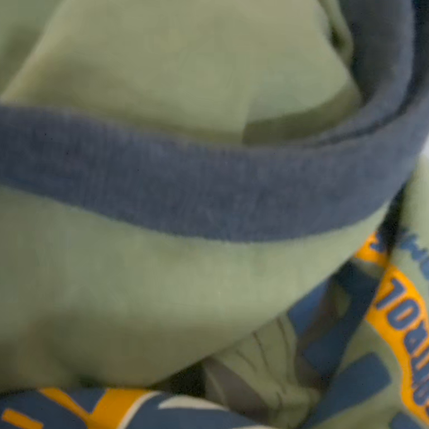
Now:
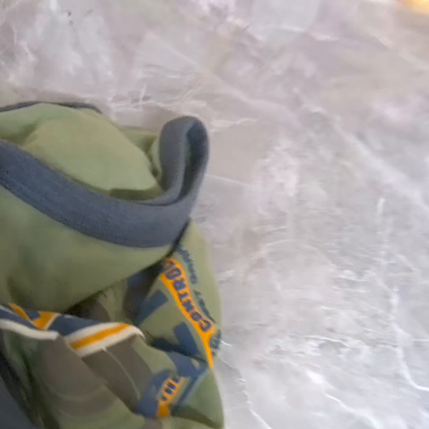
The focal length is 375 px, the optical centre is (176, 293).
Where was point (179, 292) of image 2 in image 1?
moved
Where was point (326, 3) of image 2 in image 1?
out of view
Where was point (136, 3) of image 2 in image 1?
out of view
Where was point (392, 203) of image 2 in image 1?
out of view
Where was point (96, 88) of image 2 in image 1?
out of view
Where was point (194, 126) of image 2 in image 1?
out of view
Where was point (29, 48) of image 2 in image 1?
out of view
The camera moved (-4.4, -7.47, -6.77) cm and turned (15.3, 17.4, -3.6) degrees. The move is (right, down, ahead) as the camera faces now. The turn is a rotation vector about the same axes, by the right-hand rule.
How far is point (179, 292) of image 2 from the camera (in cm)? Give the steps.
Match in image 1: it moved, so can't triangulate
Depth by eye: about 16.4 cm
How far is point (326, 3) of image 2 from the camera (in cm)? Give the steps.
Match in image 1: out of view, so can't triangulate
Depth by eye: about 30.0 cm
